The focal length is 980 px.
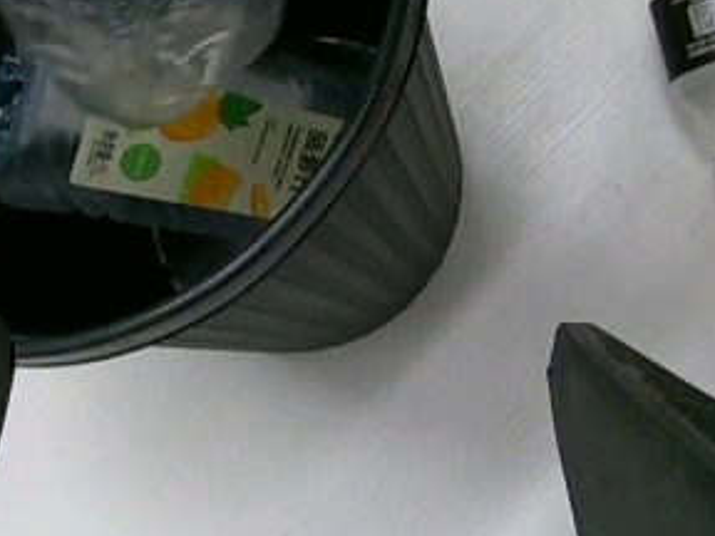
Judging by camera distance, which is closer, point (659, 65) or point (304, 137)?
point (304, 137)

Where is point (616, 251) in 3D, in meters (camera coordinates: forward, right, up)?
(0.500, 0.131, 0.009)

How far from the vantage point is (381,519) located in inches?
19.93

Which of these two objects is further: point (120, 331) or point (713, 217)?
point (713, 217)

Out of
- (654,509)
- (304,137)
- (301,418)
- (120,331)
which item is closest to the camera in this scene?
(654,509)

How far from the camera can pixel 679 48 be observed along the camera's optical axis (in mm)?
464

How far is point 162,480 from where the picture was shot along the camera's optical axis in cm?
53.8

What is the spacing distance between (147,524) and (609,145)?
1.054ft

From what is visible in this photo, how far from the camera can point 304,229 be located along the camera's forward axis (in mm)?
265

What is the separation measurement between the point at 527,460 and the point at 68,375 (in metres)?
0.264

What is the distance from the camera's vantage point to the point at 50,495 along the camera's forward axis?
21.76 inches

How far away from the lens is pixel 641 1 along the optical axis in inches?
20.45

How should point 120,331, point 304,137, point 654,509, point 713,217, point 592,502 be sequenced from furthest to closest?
point 713,217, point 304,137, point 120,331, point 592,502, point 654,509

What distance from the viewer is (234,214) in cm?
41.8

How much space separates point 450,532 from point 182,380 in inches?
6.59

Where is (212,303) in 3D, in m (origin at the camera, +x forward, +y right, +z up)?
(0.262, -0.039, -0.009)

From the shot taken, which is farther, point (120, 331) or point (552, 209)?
point (552, 209)

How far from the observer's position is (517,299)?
508 mm

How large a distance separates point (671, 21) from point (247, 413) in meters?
0.295

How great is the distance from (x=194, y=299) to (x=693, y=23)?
1.003 feet

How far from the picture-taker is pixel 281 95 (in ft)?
1.343

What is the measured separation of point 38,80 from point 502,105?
252mm

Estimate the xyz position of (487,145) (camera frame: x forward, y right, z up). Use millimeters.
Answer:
(526, 69, 66)
